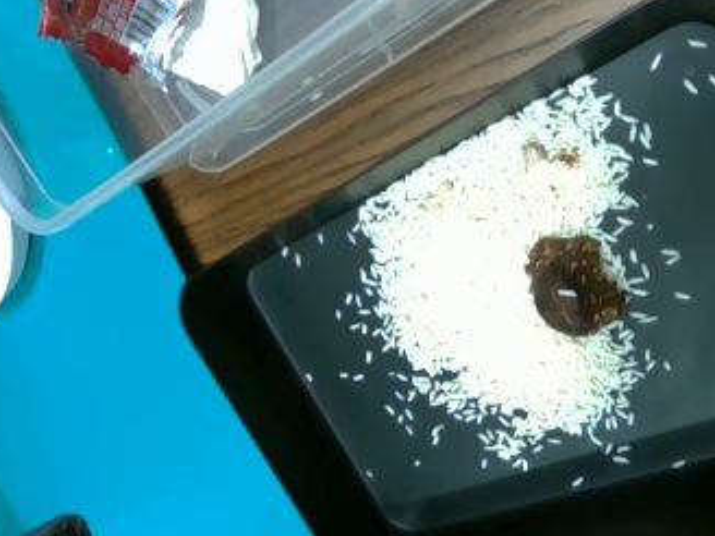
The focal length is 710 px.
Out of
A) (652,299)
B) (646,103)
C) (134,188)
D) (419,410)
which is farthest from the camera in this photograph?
(134,188)

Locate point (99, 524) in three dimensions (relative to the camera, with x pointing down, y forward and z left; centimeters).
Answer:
(18.1, 51.1, 18.1)

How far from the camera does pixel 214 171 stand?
35.3 centimetres

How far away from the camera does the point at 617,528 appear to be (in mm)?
291

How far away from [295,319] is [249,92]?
17.1 cm

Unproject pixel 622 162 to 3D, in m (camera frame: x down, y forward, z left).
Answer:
(-0.040, 0.262, -0.101)

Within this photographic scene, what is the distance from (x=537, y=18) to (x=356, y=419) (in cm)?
21.3

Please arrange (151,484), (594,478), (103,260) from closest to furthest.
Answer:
(594,478)
(103,260)
(151,484)

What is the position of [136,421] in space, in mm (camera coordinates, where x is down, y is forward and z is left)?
(96, 454, 137)

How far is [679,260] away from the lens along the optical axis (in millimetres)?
264

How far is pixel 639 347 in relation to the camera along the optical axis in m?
0.281

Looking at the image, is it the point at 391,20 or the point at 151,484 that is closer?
the point at 391,20

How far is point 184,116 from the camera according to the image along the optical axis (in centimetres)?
34.8

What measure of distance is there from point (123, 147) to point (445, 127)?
0.563 ft

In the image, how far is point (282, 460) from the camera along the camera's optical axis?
1.207ft

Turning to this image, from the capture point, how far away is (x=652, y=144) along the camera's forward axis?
0.836ft

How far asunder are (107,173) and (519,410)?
0.815 ft

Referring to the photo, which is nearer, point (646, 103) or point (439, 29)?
point (646, 103)

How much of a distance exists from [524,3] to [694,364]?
0.158 m

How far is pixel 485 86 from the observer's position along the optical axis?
0.282 meters

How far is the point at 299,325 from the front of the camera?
1.196 feet

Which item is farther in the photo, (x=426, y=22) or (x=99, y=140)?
(x=99, y=140)

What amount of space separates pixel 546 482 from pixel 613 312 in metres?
0.098
